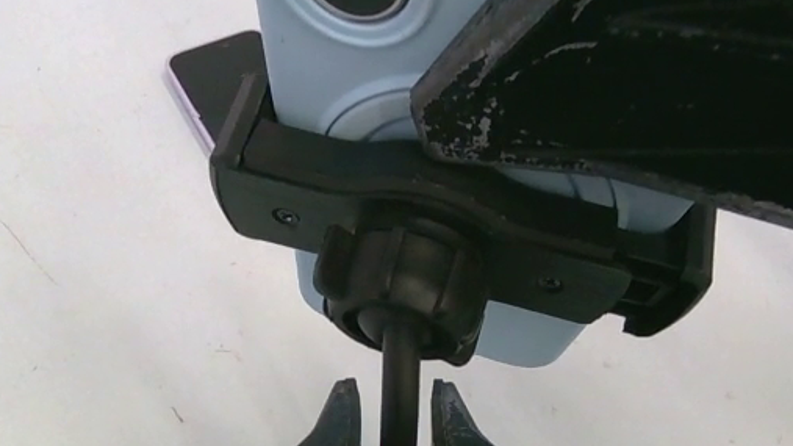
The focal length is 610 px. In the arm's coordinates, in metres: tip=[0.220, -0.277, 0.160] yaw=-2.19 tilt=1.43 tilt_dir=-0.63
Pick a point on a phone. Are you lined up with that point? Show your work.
Phone: pixel (362, 2)
Going straight down, the gripper lands at: (403, 376)
Gap right in the picture ≈ -0.009 m
Gap up in the picture ≈ 0.027 m
Picture right, in the arm's axes = (cos(yaw), sin(yaw)) = (cos(-2.19), sin(-2.19)) = (-0.580, -0.814)
Picture up, in the arm's axes = (-sin(yaw), cos(yaw)) = (0.814, -0.580)
Move = gap right × picture right + gap up × picture up = -0.009 × (-0.580, -0.814) + 0.027 × (0.814, -0.580) = (0.027, -0.008) m
Target = tip + move = (0.220, -0.277) + (0.027, -0.008) = (0.247, -0.285) m
Length of the move = √(0.027² + (-0.008)²) = 0.028 m
Lined up (within 0.02 m)? 0.028 ≥ 0.02, so no
